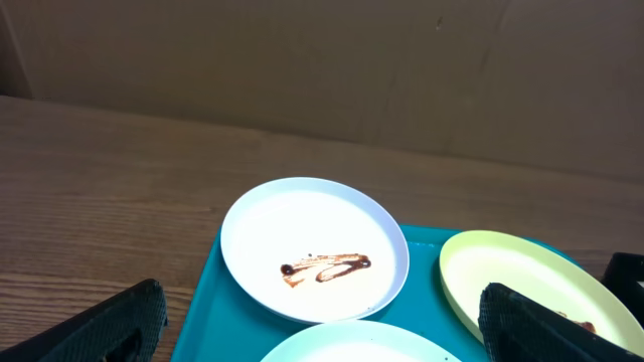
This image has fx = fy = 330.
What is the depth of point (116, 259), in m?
0.299
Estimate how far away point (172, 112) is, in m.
0.579
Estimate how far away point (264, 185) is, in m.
0.367
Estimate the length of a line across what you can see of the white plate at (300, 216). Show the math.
Actual span ≈ 18.1 cm
Edge pixels: (222, 250), (407, 250)
Span in pixels = 407 - 222 = 185 px
